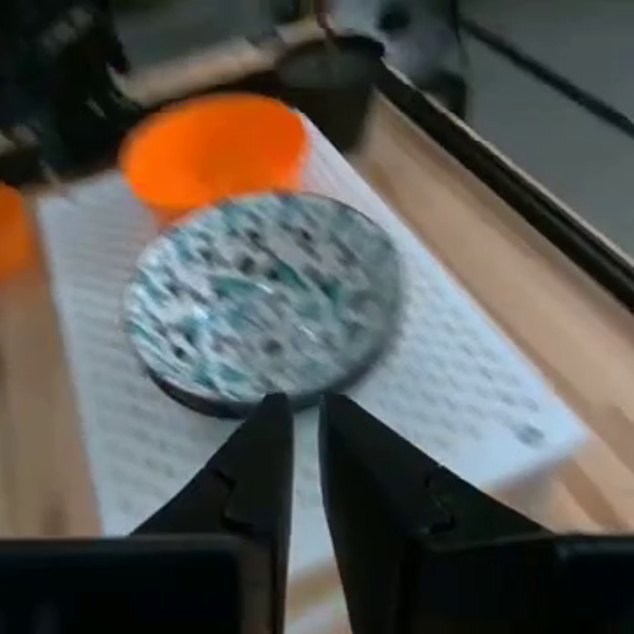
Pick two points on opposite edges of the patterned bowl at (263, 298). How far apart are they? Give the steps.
Actual size: about 11.9 cm
Edges: (126, 319), (401, 286)
Size in pixels = sqrt((401 - 126)^2 + (319 - 286)^2) = 277 px
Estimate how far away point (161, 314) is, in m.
0.255
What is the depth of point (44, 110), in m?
0.479
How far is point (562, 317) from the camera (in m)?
0.458
